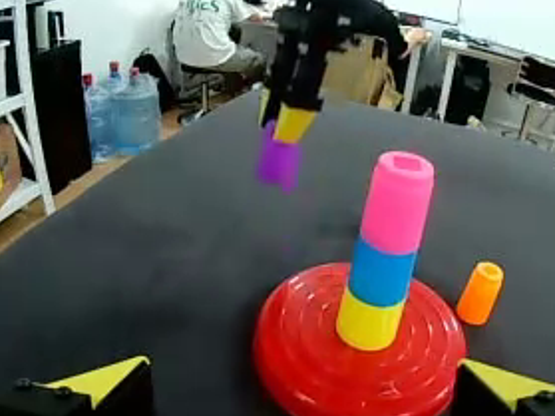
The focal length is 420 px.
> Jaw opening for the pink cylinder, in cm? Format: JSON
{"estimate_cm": 3.5}
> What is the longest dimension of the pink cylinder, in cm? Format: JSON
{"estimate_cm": 6.1}
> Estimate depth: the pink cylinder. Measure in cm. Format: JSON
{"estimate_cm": 23.4}
